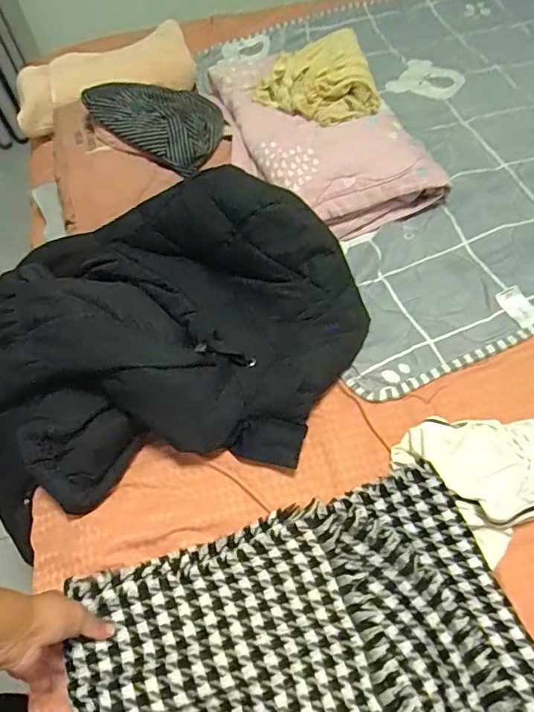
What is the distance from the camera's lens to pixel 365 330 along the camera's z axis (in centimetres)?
74.1

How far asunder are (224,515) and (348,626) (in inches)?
7.76

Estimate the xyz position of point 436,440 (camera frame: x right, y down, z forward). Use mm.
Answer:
(219, 109, 641)

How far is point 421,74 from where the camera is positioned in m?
1.125

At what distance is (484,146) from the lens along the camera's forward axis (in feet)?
3.252

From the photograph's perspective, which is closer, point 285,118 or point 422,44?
point 285,118

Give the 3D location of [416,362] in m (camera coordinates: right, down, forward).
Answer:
(0.223, 0.009, 0.735)

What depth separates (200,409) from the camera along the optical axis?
64.2cm

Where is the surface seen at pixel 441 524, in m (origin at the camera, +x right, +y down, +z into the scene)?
(0.210, 0.203, 0.595)

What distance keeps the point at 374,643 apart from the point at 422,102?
1.039 metres

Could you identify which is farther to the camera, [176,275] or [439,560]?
[176,275]

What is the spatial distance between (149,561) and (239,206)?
46.7cm

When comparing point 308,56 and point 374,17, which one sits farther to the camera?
point 374,17

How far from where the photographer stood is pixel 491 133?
102.1 cm

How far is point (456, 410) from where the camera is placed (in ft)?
2.316

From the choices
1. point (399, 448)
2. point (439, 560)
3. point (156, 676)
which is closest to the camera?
point (156, 676)

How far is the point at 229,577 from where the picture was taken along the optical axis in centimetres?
58.2

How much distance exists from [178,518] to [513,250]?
698 mm

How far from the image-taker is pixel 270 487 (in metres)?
0.655

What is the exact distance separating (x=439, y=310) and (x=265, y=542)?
448 mm

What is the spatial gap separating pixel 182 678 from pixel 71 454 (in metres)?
0.294

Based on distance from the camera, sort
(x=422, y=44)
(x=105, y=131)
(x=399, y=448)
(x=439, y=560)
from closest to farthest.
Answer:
(x=439, y=560), (x=399, y=448), (x=105, y=131), (x=422, y=44)

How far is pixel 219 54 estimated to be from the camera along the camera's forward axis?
3.743 feet
